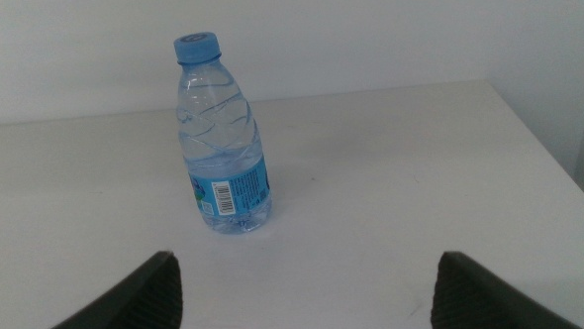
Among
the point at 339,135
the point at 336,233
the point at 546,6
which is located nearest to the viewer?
the point at 336,233

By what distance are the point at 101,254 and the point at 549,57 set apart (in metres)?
0.596

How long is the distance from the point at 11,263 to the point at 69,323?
38.0cm

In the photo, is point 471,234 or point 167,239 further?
point 167,239

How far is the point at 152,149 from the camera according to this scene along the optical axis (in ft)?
1.821

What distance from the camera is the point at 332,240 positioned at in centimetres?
37.3

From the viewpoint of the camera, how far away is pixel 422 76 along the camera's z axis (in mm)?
627

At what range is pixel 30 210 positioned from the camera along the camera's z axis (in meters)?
0.463

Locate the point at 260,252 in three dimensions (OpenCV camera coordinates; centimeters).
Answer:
(-2.6, 7.2, 36.9)

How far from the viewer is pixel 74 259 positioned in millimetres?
389

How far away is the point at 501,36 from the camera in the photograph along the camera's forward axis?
23.29 inches

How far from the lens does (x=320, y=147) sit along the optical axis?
512mm

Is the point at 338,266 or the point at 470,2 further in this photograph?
the point at 470,2

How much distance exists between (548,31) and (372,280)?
0.455 meters

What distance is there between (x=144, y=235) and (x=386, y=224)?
21.6cm

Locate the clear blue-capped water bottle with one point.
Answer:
[221,143]

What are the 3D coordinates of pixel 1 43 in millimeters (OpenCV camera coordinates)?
(-404, -168, 617)

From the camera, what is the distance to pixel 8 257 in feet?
1.312
